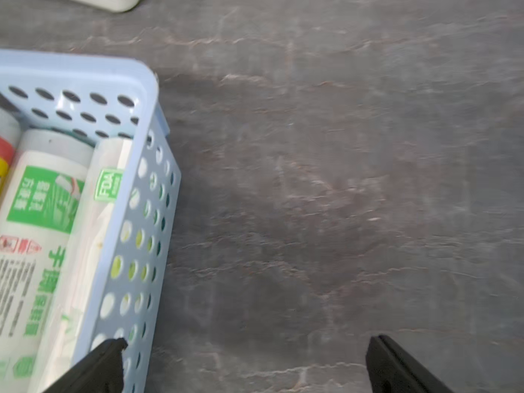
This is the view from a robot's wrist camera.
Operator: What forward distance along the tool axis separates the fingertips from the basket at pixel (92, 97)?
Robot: Roughly 8.6 cm ahead of the tips.
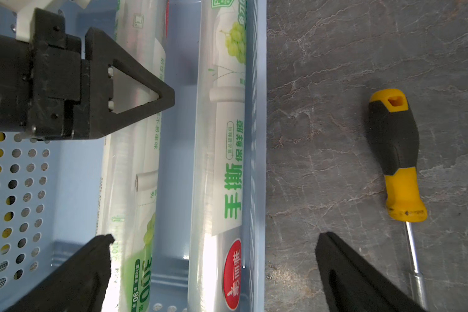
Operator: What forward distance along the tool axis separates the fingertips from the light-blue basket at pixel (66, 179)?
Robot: Roughly 14.7 cm ahead of the tips.
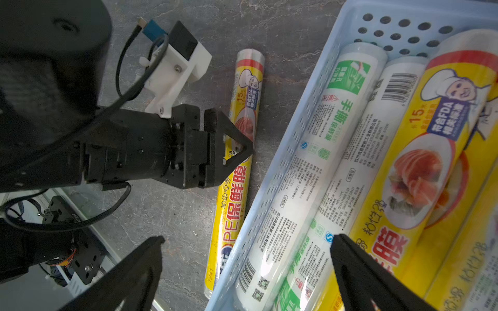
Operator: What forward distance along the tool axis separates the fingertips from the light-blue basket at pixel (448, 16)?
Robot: Roughly 10.9 cm ahead of the tips.
